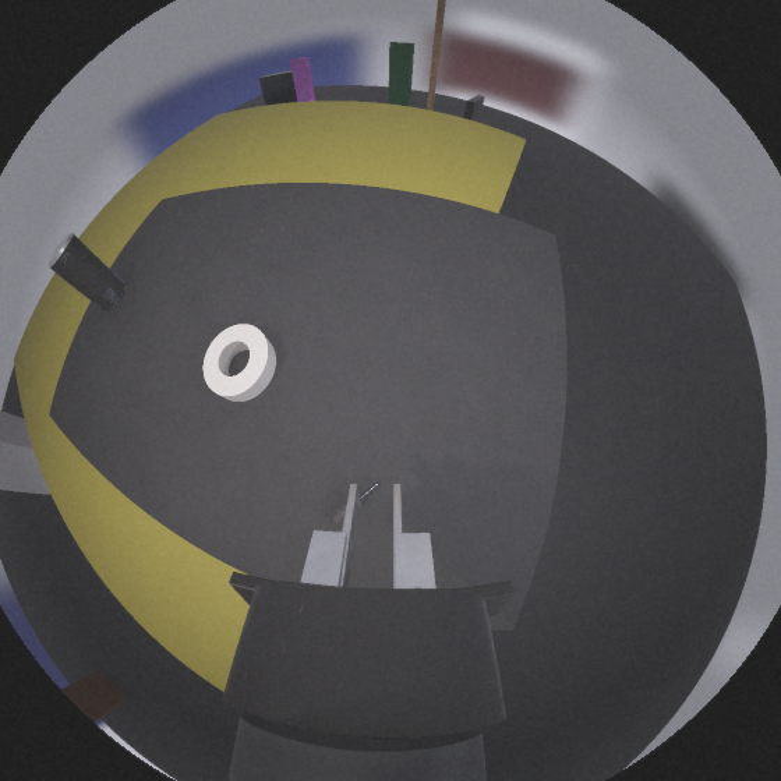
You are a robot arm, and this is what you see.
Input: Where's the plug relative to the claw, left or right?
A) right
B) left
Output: B
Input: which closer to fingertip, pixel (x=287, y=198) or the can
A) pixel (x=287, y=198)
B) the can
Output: A
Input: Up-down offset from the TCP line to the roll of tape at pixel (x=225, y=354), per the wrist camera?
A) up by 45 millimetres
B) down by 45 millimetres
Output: A
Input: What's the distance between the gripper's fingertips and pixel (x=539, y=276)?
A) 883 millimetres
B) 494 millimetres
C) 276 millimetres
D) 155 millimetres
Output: C
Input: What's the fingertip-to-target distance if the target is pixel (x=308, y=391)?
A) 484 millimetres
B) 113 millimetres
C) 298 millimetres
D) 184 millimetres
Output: B
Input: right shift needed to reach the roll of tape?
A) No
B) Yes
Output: A
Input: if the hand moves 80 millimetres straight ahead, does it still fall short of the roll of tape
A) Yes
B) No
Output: A
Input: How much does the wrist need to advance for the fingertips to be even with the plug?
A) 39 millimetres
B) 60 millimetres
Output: A
